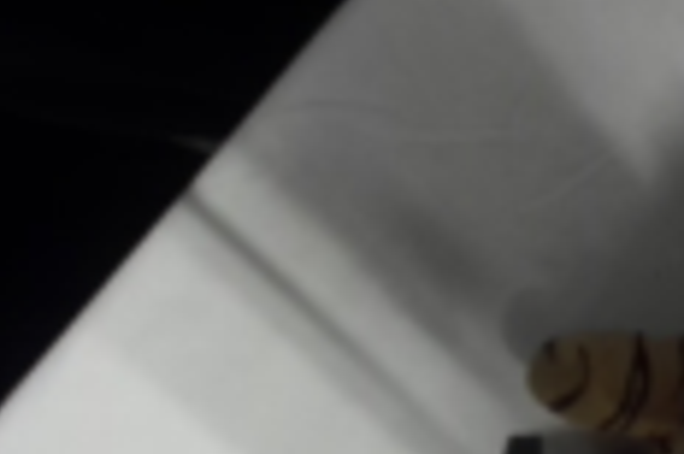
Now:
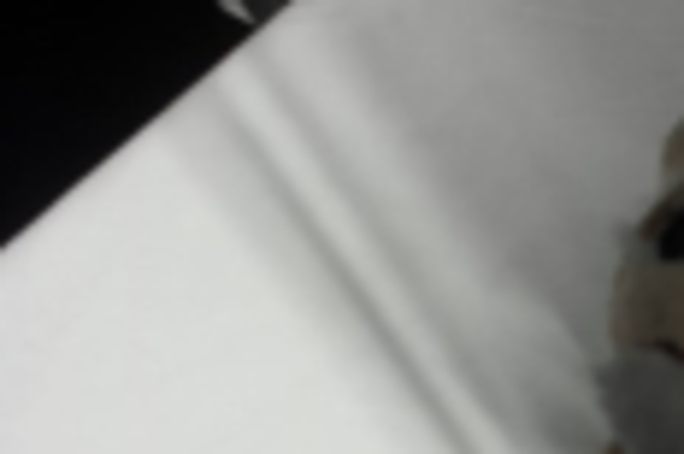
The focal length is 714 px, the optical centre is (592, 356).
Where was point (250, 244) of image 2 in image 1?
[206, 407]
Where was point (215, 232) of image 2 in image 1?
[168, 403]
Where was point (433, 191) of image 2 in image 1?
[375, 321]
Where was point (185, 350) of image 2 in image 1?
out of view
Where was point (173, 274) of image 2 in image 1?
[135, 451]
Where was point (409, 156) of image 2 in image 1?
[345, 293]
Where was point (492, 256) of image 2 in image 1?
[445, 369]
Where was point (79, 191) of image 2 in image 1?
[22, 393]
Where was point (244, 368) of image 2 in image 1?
out of view
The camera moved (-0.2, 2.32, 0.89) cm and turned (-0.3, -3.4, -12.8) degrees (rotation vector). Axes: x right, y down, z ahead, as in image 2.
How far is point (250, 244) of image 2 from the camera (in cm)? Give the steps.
In image 1: (206, 407)
Lens distortion: small
Corrected for the turn = (206, 407) rotated by (0.3, 3.4, 12.8) degrees = (258, 322)
Shift in y = 322 - 244 = 78 px
Pixels from centre = 322 - 356 = -34 px
Depth = (focal length * move down - pixels from centre * move ahead) / shift = (714 * 2.32 - (-34) * 0.89) / 78 = (1656.48 - (-30.26)) / 78 = 1686.74 / 78 = 21.6 cm
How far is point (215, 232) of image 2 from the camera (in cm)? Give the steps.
In image 1: (168, 403)
Lens distortion: small
Corrected for the turn = (168, 403) rotated by (0.3, 3.4, 12.8) degrees = (224, 310)
Shift in y = 310 - 232 = 78 px
Pixels from centre = 310 - 356 = -46 px
Depth = (focal length * move down - pixels from centre * move ahead) / shift = (714 * 2.32 - (-46) * 0.89) / 78 = (1656.48 - (-40.94)) / 78 = 1697.42 / 78 = 21.8 cm
